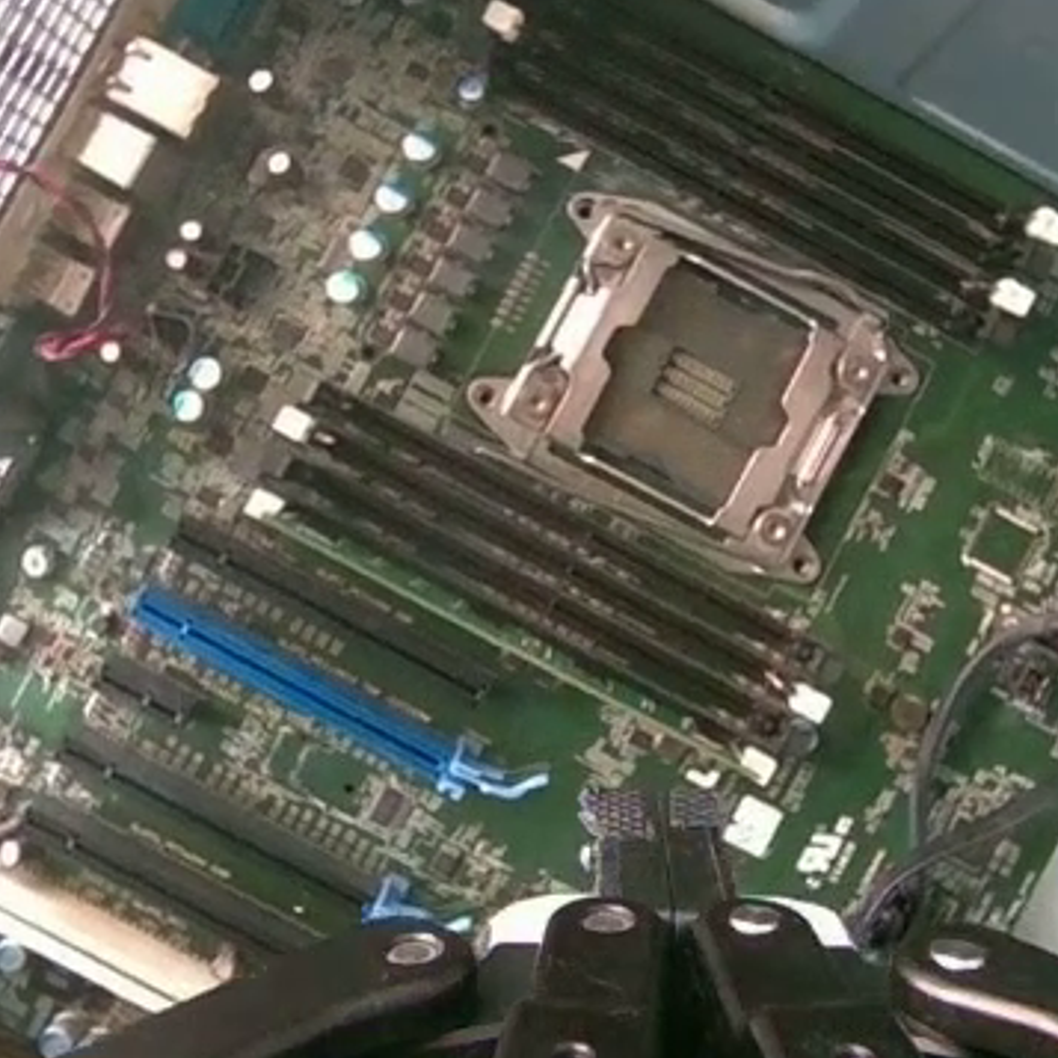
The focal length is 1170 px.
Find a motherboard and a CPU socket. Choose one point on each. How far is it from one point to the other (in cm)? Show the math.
Motherboard: at (594, 407), depth ≈ 30.5 cm
CPU socket: at (700, 377), depth ≈ 30.7 cm
Difference in the image plane ≈ 2.9 cm
Depth difference = 30.7 - 30.5 = 0.2 cm
Total distance = √(difference in the image plane² + depth difference²) = √(2.9² + 0.2²) = 2.9 cm
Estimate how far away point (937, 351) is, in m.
0.311
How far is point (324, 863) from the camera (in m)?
0.302
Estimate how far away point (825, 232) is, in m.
0.309
